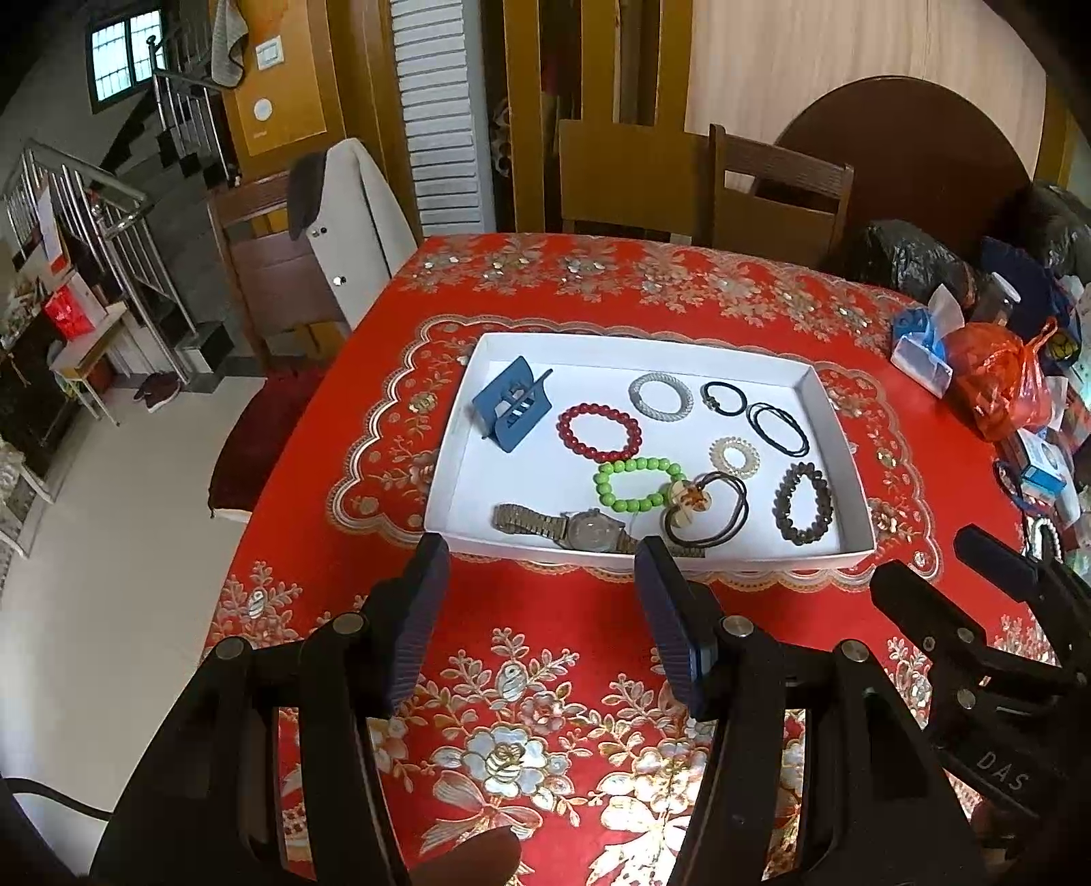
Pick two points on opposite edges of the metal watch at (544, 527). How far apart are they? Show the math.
Actual size ≈ 9.4 cm
Edge pixels: (493, 524), (627, 532)
Size in the image = sqrt((627 - 493)^2 + (532 - 524)^2) = 134 px
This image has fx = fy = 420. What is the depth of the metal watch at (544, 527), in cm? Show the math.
Distance from the camera = focal length * actual size / size in the image = 420 * 9.4 / 134 = 29.5 cm
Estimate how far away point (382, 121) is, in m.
0.78
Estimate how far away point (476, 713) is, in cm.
22.2
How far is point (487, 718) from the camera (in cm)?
22.0
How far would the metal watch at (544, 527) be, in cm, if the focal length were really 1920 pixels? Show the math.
Distance from the camera = focal length * actual size / size in the image = 1920 * 9.4 / 134 = 134.7 cm
